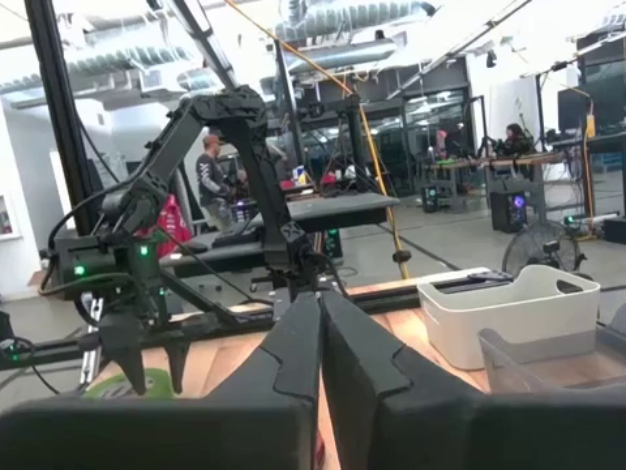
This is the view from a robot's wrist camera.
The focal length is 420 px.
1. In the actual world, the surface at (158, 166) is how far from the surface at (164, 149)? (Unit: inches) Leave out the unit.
1.0
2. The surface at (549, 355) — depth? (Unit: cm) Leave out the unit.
53.0
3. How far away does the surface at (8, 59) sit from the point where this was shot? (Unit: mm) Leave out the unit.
4190
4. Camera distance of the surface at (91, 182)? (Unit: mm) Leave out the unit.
721
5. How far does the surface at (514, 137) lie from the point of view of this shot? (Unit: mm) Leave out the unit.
5232
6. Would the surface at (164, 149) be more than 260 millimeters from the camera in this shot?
yes
